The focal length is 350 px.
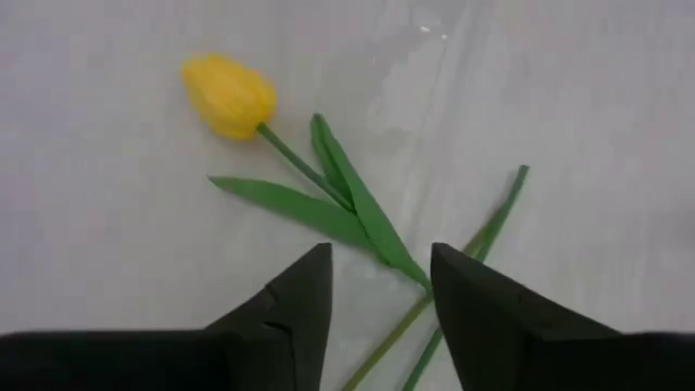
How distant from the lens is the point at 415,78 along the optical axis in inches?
8.40

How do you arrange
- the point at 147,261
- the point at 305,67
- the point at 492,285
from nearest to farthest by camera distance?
1. the point at 492,285
2. the point at 147,261
3. the point at 305,67

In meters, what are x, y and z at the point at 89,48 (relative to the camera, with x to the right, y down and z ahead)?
(-0.140, -0.080, 0.187)

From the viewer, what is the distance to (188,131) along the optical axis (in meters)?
0.187

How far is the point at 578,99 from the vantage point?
0.228m

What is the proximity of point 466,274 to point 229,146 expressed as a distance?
14.8 centimetres

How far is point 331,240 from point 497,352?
0.127 meters

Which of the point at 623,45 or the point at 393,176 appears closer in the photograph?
the point at 393,176

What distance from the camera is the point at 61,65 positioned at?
0.602 ft

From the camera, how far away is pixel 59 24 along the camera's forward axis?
0.614 ft

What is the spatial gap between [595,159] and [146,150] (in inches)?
10.45

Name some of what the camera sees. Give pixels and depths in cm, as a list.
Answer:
- yellow bud (227, 97): 16.8 cm
- green stem (409, 316): 18.5 cm

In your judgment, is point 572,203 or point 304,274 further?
point 572,203

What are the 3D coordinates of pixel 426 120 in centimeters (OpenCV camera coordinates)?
(4.6, -4.6, 20.9)

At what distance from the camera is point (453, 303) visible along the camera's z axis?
86 millimetres

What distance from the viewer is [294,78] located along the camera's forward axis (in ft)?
0.662

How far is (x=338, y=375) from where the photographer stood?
17.5 cm

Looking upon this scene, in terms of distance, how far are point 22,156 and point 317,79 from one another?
15.5 cm
